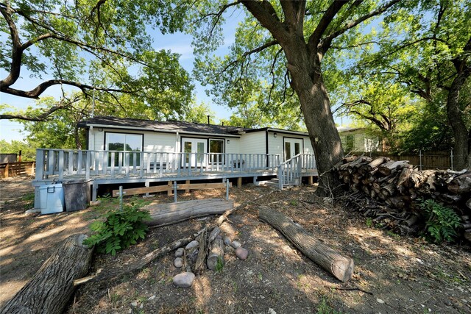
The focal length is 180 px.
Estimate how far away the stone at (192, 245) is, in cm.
279.3
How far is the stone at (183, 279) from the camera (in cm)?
220.7
